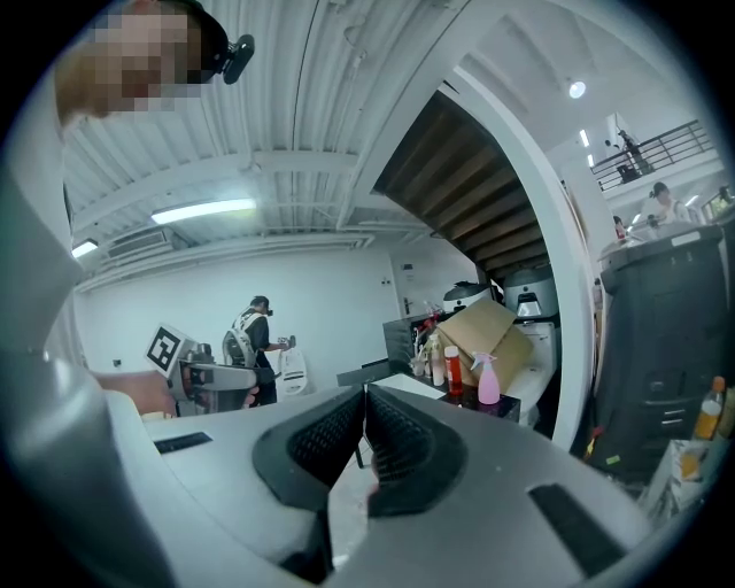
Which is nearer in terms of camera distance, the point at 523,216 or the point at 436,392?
the point at 436,392

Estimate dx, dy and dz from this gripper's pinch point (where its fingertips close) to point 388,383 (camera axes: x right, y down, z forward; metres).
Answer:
(0.128, 0.503, 0.932)

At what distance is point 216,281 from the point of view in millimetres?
2208

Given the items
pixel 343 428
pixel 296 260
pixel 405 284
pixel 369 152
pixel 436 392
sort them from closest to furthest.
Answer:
pixel 343 428 → pixel 436 392 → pixel 369 152 → pixel 296 260 → pixel 405 284

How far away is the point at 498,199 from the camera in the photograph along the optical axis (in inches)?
59.00

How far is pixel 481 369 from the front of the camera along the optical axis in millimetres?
664

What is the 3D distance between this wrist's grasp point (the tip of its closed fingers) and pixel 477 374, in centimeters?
82.1

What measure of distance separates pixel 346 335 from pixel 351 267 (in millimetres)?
1214

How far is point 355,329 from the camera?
2880 mm

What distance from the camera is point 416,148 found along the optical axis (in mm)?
1315

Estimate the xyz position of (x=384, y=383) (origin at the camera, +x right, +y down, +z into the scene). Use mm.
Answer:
(91, 554, 1035)

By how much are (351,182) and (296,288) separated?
1.79m

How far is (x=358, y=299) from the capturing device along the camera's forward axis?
3010 millimetres

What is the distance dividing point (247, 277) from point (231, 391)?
285.1 centimetres

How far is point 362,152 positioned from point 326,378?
294.5 cm

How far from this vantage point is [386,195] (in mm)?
1943

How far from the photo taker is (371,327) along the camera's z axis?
2.99 m

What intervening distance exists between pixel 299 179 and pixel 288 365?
97.50 inches

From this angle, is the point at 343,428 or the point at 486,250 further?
the point at 486,250

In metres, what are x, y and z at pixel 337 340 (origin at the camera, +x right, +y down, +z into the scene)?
(-0.530, 0.717, 2.728)

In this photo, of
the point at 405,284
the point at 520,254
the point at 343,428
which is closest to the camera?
the point at 343,428

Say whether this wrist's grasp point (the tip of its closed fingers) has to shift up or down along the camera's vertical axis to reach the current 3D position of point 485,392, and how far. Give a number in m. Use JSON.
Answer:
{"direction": "down", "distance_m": 0.314}

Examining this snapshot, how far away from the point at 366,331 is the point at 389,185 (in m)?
2.23

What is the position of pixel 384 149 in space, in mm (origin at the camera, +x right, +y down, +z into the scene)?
(129, -1319, 1283)

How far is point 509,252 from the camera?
2.07 meters

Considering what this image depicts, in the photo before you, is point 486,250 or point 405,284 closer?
point 486,250

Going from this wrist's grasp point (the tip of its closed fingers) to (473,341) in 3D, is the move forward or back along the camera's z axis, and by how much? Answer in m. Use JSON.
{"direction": "forward", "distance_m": 0.619}
